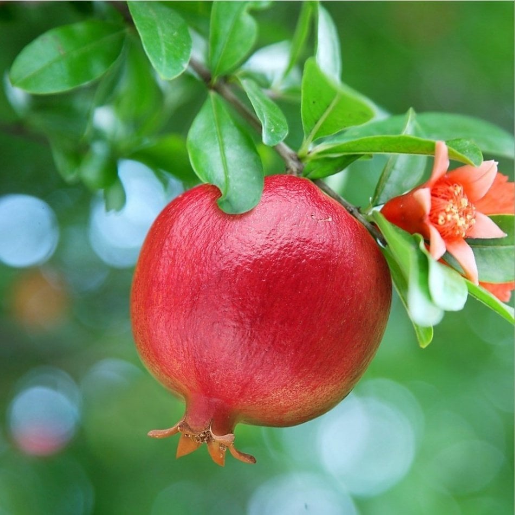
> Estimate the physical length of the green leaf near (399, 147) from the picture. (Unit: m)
Around 0.049m long.
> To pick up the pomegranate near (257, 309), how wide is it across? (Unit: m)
Just about 0.078m.
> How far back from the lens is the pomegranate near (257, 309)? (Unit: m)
About 0.294m from the camera.
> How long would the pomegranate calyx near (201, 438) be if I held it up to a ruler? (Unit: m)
Estimated 0.035m.
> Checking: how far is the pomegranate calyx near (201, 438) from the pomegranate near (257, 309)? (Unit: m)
~0.050m
